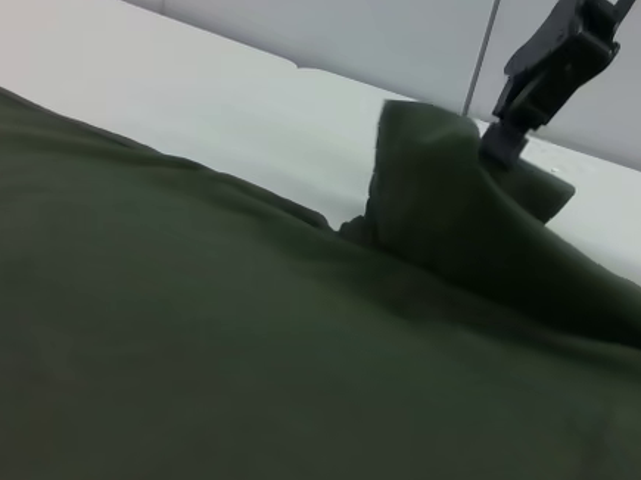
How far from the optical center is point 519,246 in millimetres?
513

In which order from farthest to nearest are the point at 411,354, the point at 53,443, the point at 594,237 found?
the point at 594,237, the point at 411,354, the point at 53,443

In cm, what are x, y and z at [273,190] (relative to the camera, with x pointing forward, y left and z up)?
(63.8, 3.4, 3.5)

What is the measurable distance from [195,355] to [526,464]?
0.16 meters

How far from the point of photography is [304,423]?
0.41 metres

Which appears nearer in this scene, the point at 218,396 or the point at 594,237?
the point at 218,396

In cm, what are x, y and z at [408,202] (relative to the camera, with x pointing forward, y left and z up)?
(54.0, -5.3, 2.3)

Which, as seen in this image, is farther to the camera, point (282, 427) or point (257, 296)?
point (257, 296)

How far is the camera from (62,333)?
0.43 metres

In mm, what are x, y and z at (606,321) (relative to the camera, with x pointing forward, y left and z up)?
(509, -159, -45)

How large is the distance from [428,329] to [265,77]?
0.45m

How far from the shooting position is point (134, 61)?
840mm

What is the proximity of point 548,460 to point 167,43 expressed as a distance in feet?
2.10

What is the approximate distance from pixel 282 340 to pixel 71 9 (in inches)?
24.75

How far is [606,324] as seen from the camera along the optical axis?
1.673 feet

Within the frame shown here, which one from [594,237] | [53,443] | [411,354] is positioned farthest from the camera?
[594,237]

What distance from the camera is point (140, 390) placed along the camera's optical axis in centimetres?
40.7

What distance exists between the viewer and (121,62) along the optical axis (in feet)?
2.72

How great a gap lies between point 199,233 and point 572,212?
324 mm

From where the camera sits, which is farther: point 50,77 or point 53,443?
point 50,77

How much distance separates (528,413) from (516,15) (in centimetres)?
50.5

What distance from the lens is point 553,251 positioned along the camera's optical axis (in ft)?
1.66

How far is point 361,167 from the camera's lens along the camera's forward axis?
715mm
